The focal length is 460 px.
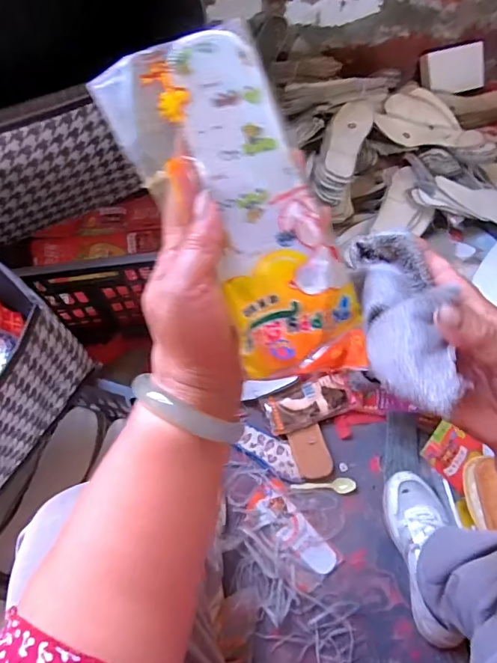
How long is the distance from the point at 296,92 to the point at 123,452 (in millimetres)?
756

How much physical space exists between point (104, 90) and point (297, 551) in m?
0.714

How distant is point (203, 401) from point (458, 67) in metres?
1.348

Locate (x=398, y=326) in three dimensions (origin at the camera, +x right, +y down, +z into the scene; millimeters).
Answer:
(85, -3, 262)

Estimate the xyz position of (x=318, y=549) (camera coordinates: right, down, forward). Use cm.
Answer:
(11.4, 35.5, 75.3)

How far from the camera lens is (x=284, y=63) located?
3.142ft

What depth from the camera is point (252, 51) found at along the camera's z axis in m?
0.256

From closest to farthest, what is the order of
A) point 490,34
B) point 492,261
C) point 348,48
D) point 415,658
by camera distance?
point 415,658 → point 492,261 → point 348,48 → point 490,34

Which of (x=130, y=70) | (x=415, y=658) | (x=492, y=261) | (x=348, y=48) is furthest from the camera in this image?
(x=348, y=48)

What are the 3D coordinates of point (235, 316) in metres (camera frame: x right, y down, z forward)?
(-0.008, -0.009, 0.270)

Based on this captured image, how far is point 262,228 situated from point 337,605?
65.9cm

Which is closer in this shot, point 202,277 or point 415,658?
point 202,277

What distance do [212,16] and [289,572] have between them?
1025mm

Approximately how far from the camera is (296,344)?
0.924 ft

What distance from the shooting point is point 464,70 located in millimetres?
1236

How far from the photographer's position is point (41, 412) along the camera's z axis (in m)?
0.510

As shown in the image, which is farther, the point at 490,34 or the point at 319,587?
the point at 490,34

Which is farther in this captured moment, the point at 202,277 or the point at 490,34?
the point at 490,34

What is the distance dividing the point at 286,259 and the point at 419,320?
0.274ft

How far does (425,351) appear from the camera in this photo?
250 millimetres

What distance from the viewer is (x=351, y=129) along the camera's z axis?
2.814 ft

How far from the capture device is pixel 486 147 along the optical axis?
0.903 m

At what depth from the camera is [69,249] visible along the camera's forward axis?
3.067 ft
